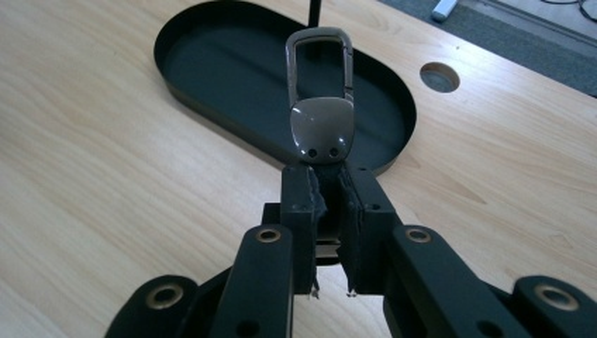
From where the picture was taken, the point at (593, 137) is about 0.35 m away.
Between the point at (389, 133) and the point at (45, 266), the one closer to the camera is the point at (45, 266).
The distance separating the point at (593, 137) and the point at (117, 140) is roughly 0.52 m.
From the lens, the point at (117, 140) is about 0.31 m away.
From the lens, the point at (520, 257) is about 0.28 m away.
